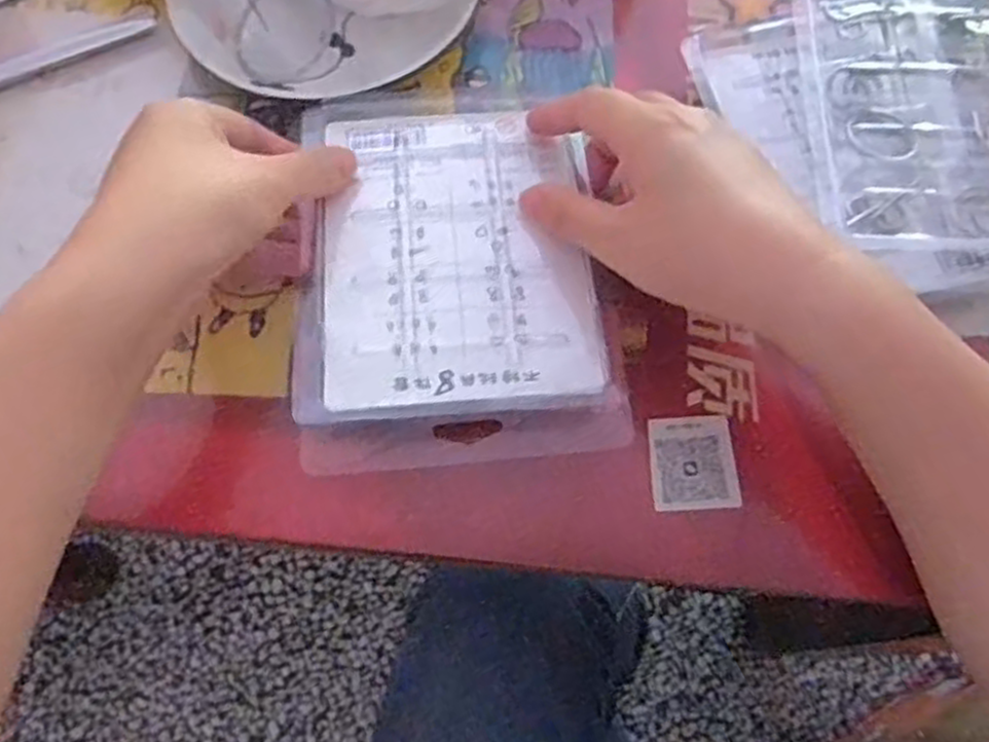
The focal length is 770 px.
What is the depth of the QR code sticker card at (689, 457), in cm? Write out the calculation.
Edge pixels: (694, 415), (694, 511)
Physical size ≈ 4.0 cm
Size in pixels = 511 − 415 = 96 px
Distance = focal length × physical size ÷ size in pixels = 770 × 4.0 ÷ 96 = 32.1 cm
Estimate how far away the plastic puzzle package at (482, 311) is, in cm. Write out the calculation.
Edge pixels: (457, 114), (457, 465)
Physical size ≈ 15.3 cm
Size in pixels = 465 − 114 = 351 px
Distance = focal length × physical size ÷ size in pixels = 770 × 15.3 ÷ 351 = 33.6 cm
